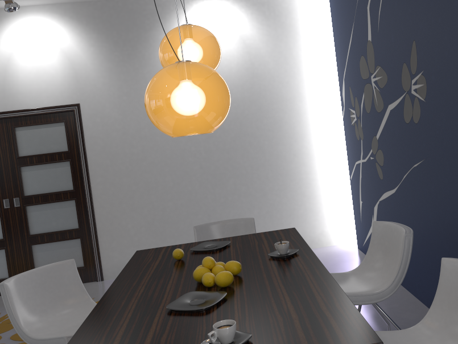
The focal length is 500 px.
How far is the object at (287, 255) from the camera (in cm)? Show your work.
Edges: (268, 253), (298, 251)
Real size: about 17.3 cm
Size in the image = sqrt((298 - 268)^2 + (253 - 251)^2) = 30 px
Depth = focal length * real size / size in the image = 500 * 17.3 / 30 = 288.3 cm
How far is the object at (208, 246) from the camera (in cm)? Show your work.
Edges: (191, 248), (228, 244)
Real size: about 24.7 cm
Size in the image = sqrt((228 - 191)^2 + (248 - 244)^2) = 37 px
Depth = focal length * real size / size in the image = 500 * 24.7 / 37 = 333.8 cm
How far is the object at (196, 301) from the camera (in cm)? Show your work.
Edges: (166, 307), (226, 292)
Real size: about 27.5 cm
Size in the image = sqrt((226 - 166)^2 + (307 - 292)^2) = 62 px
Depth = focal length * real size / size in the image = 500 * 27.5 / 62 = 221.8 cm
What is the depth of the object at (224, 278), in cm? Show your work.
Edges: (214, 279), (233, 279)
Real size: about 9.3 cm
Size in the image = 233 - 214 = 19 px
Depth = focal length * real size / size in the image = 500 * 9.3 / 19 = 244.7 cm
